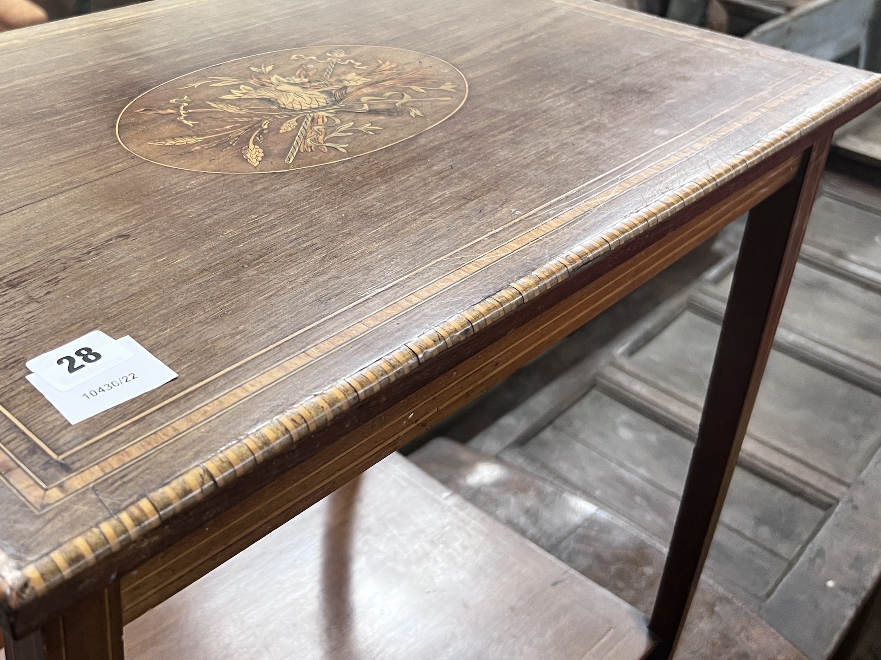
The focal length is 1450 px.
Q: Along the viewing direction, how far away is the table apron at (425, 407)?
A: Its depth is about 82.0 cm.
Q: So how far away from us is pixel (205, 441) in this picture?
A: It's about 72.5 cm away.
Q: i need the depth for pixel (338, 255)
A: The camera is 83.5 cm from pixel (338, 255).
Q: Which has the larger depth value, pixel (126, 332) or pixel (305, 166)?
A: That would be pixel (305, 166).
